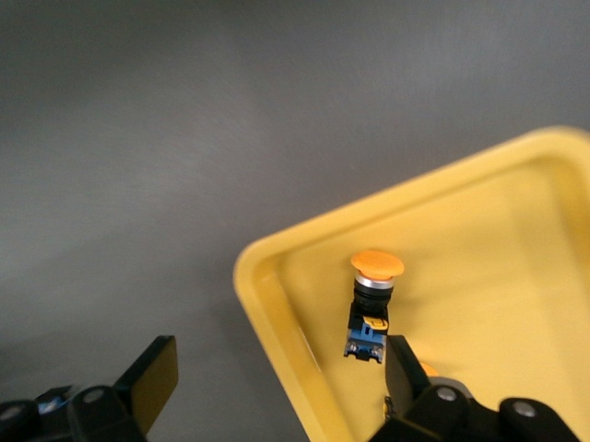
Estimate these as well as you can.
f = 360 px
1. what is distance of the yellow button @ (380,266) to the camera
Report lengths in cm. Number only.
25.4
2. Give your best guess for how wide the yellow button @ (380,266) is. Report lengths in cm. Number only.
3.7
